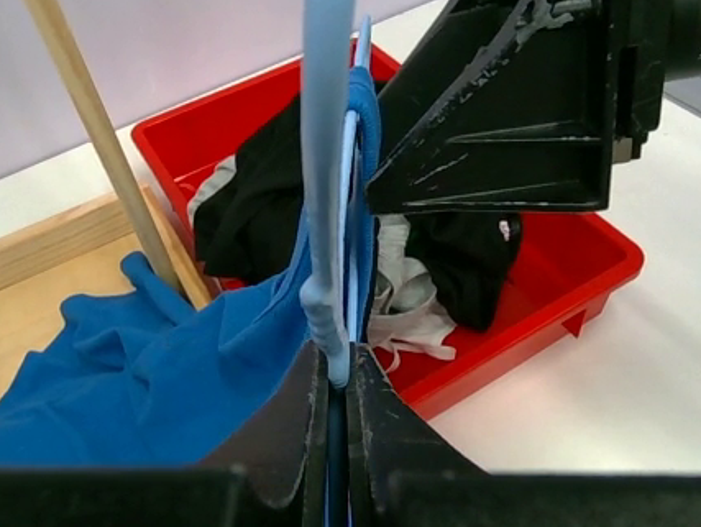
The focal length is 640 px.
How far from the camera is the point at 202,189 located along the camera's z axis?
1.868ft

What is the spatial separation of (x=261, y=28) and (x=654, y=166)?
19.95 inches

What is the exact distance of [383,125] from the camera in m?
0.279

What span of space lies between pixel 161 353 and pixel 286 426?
0.409 meters

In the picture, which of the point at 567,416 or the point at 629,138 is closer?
the point at 629,138

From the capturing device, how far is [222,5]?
2.581 feet

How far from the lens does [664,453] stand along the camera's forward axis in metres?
0.470

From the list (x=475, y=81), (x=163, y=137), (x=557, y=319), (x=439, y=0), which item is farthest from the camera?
(x=439, y=0)

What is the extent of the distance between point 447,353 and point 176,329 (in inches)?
8.58

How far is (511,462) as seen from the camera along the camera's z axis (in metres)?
0.475

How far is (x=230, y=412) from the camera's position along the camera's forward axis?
481 mm

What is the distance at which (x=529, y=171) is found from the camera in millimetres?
216

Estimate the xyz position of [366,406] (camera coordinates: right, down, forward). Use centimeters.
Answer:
(0.3, 2.3, 10.3)

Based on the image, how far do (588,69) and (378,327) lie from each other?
333 millimetres

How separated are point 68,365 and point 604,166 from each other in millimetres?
477

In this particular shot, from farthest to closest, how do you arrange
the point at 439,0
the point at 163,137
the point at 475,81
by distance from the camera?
the point at 439,0
the point at 163,137
the point at 475,81

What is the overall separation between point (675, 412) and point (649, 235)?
0.639 ft

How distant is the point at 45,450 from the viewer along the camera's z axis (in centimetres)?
45.3

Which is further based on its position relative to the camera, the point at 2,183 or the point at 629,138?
the point at 2,183

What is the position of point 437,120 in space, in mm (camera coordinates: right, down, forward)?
(28, -46, 209)

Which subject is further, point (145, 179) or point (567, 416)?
point (145, 179)

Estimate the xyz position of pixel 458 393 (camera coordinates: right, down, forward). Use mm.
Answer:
(83, 99, 486)

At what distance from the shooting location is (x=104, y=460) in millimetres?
466
